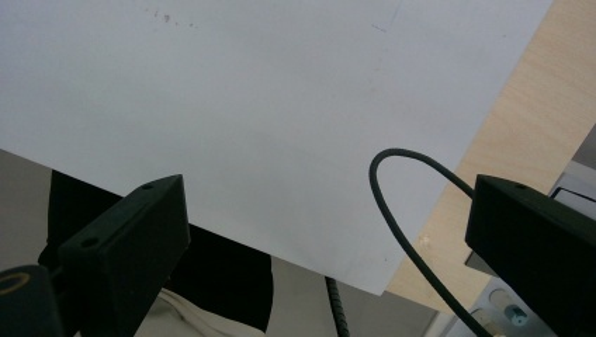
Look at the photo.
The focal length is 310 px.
[INFO] the spot at 467,135 depth value: 31 centimeters
[INFO] viewer distance to the spot at 207,25: 28 centimeters
[INFO] sheet in frame: Yes
